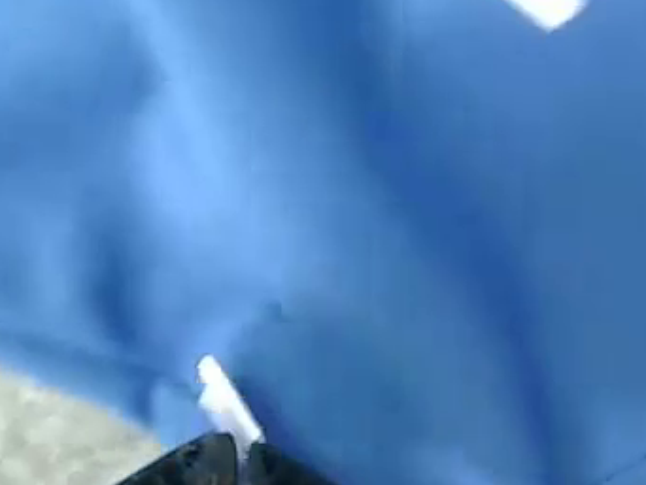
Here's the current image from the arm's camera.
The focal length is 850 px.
the surface at column 271, row 25 distance to camera: 10.9 cm
the small white scrap at column 225, row 393 distance to camera: 13.4 cm
the surface at column 465, row 340 distance to camera: 12.4 cm
